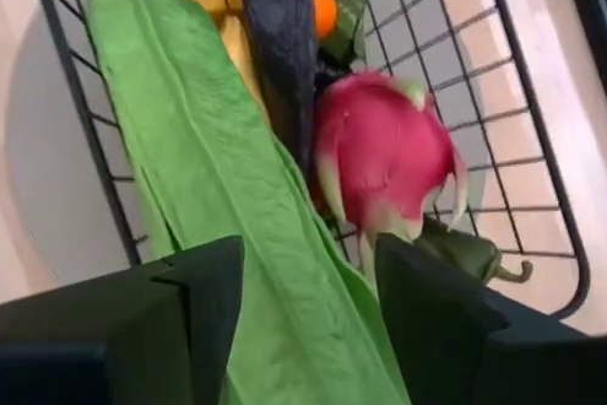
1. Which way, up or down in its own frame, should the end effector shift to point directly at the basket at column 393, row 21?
up
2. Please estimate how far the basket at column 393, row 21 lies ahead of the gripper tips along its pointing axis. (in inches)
11.2
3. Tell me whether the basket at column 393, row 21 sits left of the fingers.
no
